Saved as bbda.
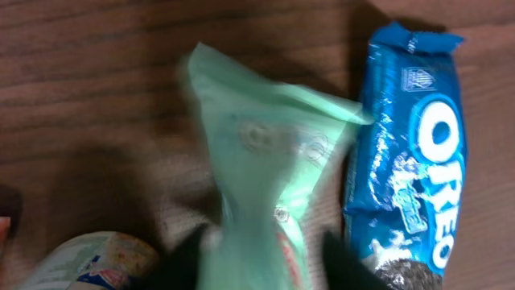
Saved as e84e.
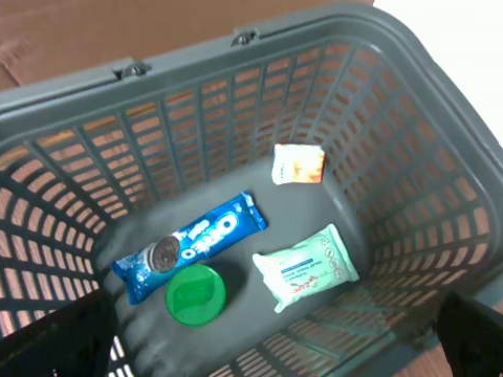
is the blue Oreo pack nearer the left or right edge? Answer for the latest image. Left
